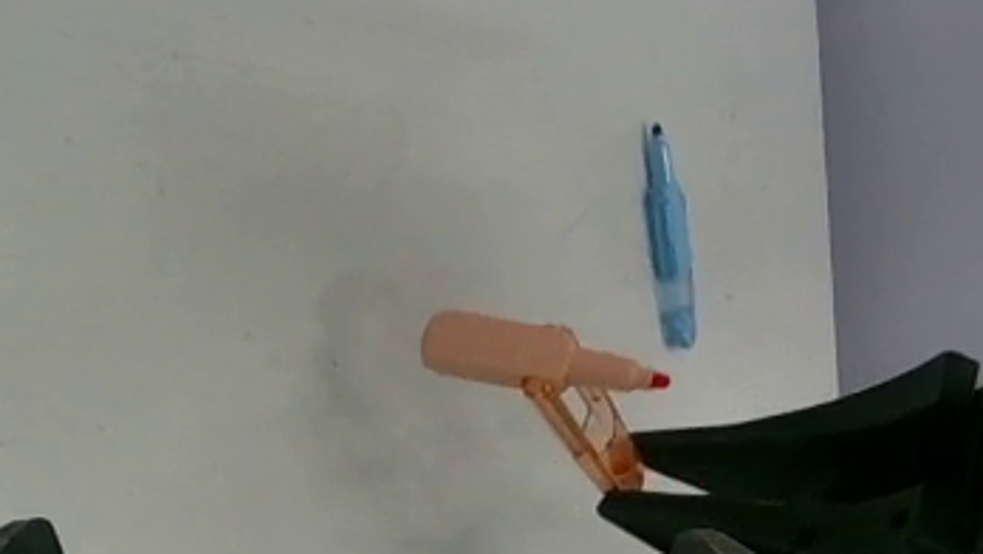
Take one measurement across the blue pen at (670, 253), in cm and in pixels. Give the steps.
Physical size ~ 11.6 cm
Endpoints: (656, 122), (681, 347)
Size in pixels = sqrt((681 - 656)**2 + (347 - 122)**2) = 226 px
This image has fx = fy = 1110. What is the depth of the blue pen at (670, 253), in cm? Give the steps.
Distance from the camera = focal length * physical size / size in pixels = 1110 * 11.6 / 226 = 57.0 cm
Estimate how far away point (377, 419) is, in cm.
40.3
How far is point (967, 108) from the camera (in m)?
0.778
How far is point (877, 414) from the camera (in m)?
0.342
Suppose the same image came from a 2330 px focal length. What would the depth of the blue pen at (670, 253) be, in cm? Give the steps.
Distance from the camera = focal length * physical size / size in pixels = 2330 * 11.6 / 226 = 119.6 cm
